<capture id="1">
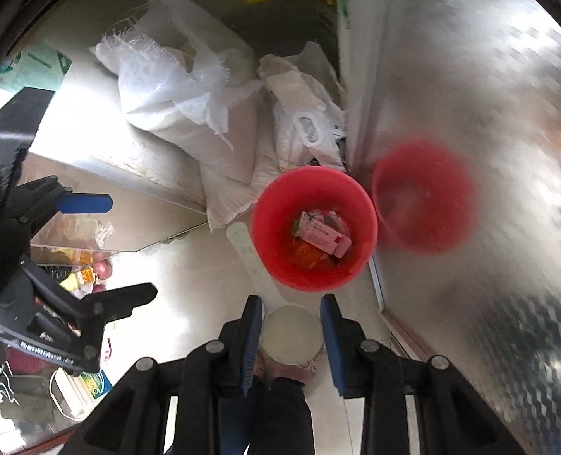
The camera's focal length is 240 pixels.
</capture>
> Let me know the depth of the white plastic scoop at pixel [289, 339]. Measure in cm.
11.0 cm from the camera.
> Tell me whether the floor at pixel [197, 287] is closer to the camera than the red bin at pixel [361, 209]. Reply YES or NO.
NO
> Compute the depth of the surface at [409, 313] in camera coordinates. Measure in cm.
I'd say 29.6 cm.
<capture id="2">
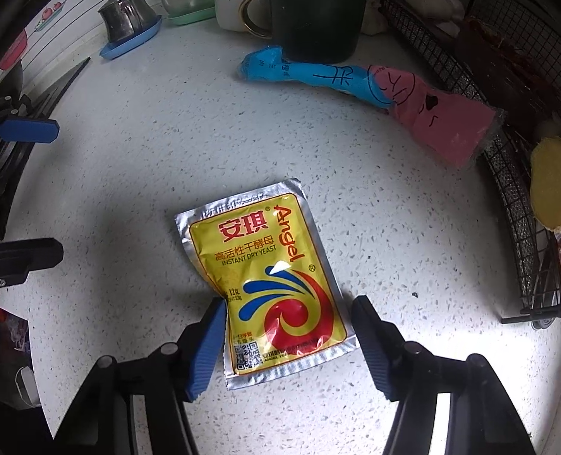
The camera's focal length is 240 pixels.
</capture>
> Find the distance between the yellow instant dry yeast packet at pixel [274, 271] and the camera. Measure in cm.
About 11.8 cm from the camera.
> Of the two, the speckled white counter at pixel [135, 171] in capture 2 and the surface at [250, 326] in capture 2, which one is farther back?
It's the speckled white counter at pixel [135, 171] in capture 2.
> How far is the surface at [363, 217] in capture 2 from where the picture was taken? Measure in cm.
12.8 cm, roughly.
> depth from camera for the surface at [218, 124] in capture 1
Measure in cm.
Estimated at 29.5 cm.
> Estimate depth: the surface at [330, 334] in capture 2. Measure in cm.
About 10.7 cm.
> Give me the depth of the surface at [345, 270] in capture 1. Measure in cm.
The camera is 45.4 cm from the surface at [345, 270] in capture 1.
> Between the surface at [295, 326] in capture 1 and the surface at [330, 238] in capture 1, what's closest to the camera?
It's the surface at [295, 326] in capture 1.
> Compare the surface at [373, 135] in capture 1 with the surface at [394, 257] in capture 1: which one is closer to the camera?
The surface at [373, 135] in capture 1 is closest.
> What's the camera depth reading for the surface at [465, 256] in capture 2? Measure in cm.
That's 11.5 cm.
